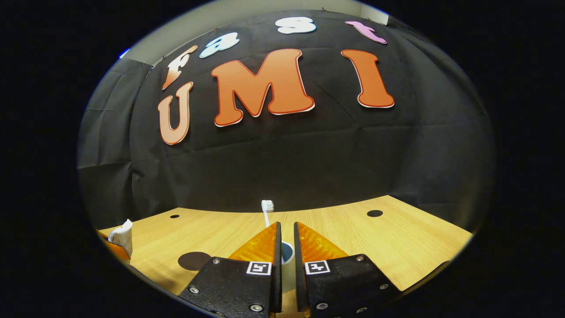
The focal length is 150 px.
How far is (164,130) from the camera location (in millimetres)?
521

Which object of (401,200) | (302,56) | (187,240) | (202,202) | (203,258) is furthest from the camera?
(202,202)

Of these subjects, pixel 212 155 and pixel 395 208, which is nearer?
pixel 395 208

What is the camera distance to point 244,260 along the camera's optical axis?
0.066 metres

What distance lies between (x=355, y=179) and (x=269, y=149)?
34.4 cm

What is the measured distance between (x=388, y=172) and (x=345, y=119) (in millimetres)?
305

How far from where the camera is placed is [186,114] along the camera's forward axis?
0.488 metres

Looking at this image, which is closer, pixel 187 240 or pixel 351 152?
pixel 187 240

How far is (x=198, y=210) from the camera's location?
2.019 feet

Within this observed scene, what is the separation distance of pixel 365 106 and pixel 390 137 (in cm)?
16.5

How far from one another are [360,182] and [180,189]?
2.785 feet

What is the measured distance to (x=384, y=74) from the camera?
346mm

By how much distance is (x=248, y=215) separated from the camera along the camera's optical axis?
53.7cm

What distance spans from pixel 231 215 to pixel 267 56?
0.735m

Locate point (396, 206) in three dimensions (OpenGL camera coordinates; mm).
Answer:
(408, -188, -362)

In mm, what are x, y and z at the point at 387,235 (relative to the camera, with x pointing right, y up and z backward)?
(256, -209, -224)

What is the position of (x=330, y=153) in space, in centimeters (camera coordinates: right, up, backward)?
(16.2, 2.4, -46.8)

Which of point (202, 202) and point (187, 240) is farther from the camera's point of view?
point (202, 202)

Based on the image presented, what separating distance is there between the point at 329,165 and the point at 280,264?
17.70 inches

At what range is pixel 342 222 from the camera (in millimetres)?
377

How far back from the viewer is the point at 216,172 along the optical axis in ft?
1.776

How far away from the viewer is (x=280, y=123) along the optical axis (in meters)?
0.461

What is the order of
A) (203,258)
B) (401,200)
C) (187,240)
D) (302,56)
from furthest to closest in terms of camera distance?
(401,200) > (302,56) > (187,240) > (203,258)
